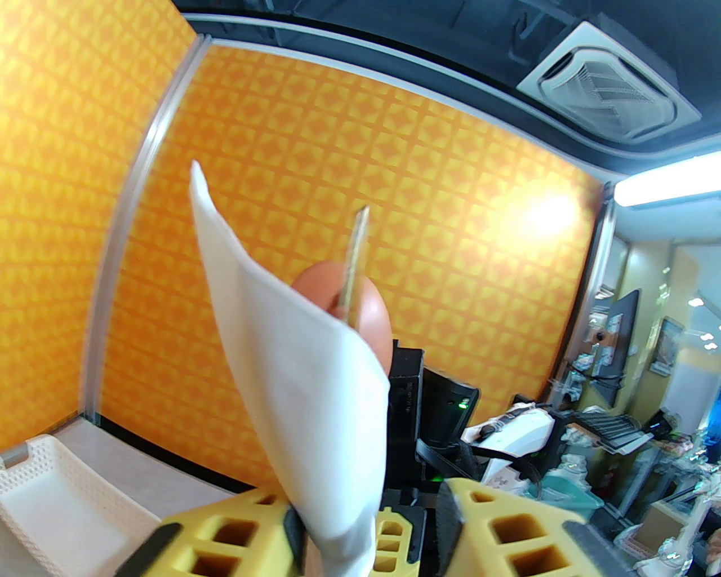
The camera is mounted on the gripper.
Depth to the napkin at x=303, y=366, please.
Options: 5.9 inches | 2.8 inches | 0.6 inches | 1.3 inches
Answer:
2.8 inches
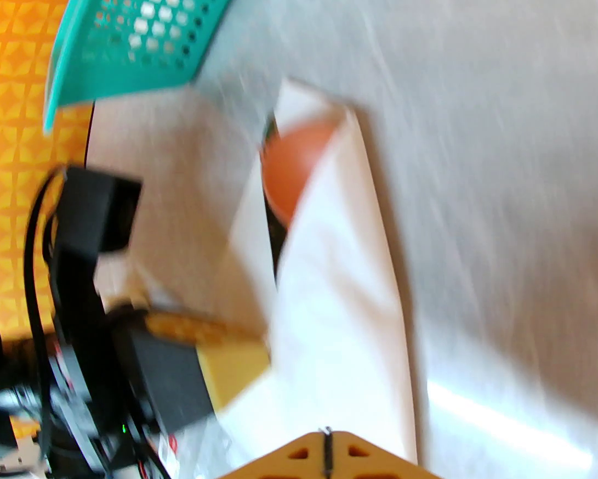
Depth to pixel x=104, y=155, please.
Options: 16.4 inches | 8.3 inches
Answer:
16.4 inches
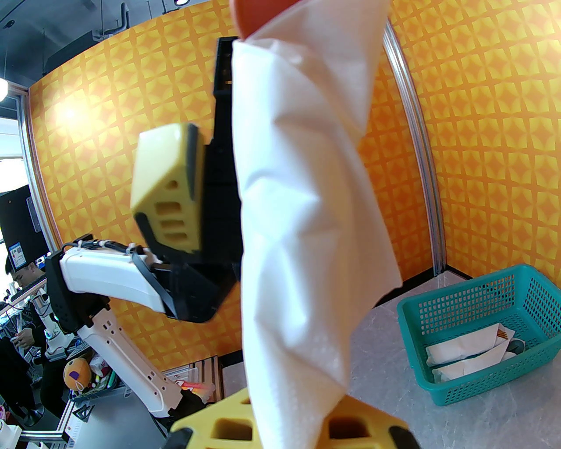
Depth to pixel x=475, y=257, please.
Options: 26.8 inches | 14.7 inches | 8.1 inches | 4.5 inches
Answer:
26.8 inches
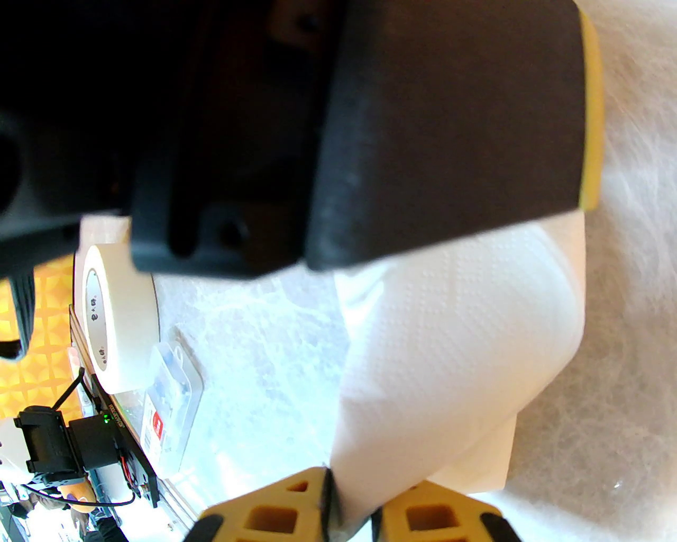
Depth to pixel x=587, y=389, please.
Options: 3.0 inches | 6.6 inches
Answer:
3.0 inches
